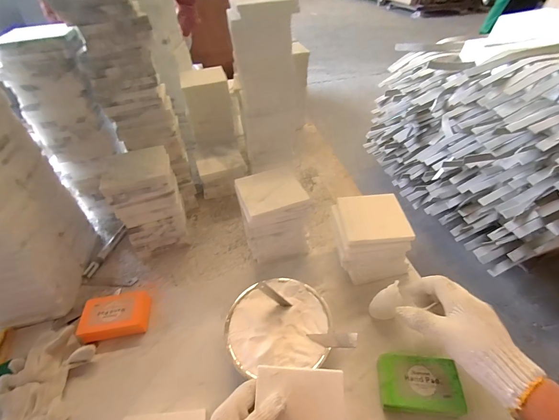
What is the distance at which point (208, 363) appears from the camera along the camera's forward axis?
1.382ft

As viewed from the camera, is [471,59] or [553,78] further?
[471,59]

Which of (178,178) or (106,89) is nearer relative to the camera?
(106,89)

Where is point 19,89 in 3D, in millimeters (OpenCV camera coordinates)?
(-411, -190, 460)

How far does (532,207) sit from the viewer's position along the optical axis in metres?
1.107

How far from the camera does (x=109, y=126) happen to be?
55.8cm

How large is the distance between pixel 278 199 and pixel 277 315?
17.7 centimetres

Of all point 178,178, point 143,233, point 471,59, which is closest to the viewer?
point 143,233

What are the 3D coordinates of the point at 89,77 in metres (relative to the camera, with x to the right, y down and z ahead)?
(-0.304, -0.212, 0.466)

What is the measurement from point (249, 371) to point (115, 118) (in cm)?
48.0

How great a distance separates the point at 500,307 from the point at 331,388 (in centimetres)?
157.1

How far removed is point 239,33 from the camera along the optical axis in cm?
50.1

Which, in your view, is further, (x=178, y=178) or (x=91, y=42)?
(x=178, y=178)

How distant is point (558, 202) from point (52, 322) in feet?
5.010

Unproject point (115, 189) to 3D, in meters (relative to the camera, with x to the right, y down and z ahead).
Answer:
(-0.260, -0.032, 0.462)

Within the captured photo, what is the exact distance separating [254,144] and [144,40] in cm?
26.7

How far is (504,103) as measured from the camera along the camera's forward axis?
1.244 m

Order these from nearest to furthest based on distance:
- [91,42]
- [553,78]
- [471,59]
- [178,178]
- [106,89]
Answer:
1. [91,42]
2. [106,89]
3. [178,178]
4. [553,78]
5. [471,59]

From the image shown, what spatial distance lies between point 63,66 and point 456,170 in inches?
63.56

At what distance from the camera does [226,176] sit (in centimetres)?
64.6

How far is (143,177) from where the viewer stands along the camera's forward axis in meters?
0.474

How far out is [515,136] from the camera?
1209mm

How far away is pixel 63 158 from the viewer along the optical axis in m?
0.557
